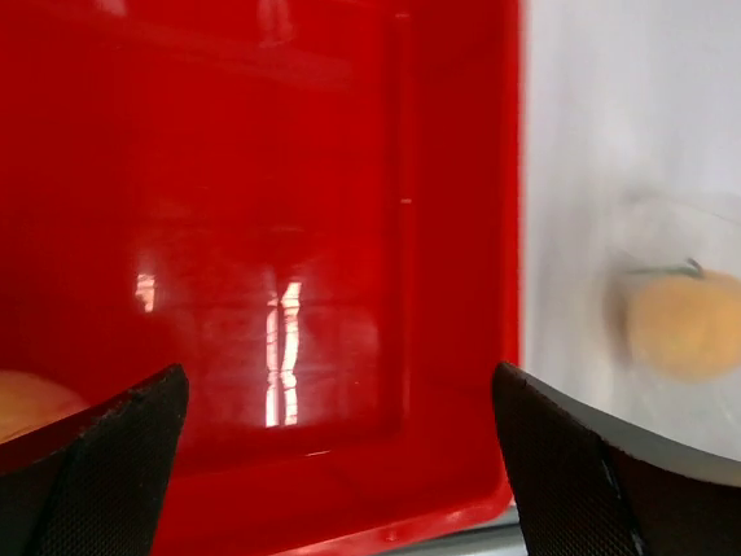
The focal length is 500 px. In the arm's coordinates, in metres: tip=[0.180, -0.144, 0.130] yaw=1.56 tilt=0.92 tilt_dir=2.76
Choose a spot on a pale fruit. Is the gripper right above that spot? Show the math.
Pale fruit: pixel (689, 320)
Going straight down, the gripper lands at: (238, 334)
Error right in the image ≈ 0.320 m
Error up in the image ≈ -0.002 m
Image right, in the arm's axes = (cos(yaw), sin(yaw)) = (cos(1.56), sin(1.56)) = (0.011, 1.000)
Image up, in the arm's axes = (-sin(yaw), cos(yaw)) = (-1.000, 0.011)
Move = error right · image right + error up · image up = 0.320 · (0.011, 1.000) + (-0.002) · (-1.000, 0.011) = (0.006, 0.320) m
Goal = tip + move = (0.180, -0.144) + (0.006, 0.320) = (0.186, 0.176) m
Length of the move = √(0.006² + 0.320²) = 0.320 m
Lined up (within 0.02 m)? 0.320 ≥ 0.02, so no
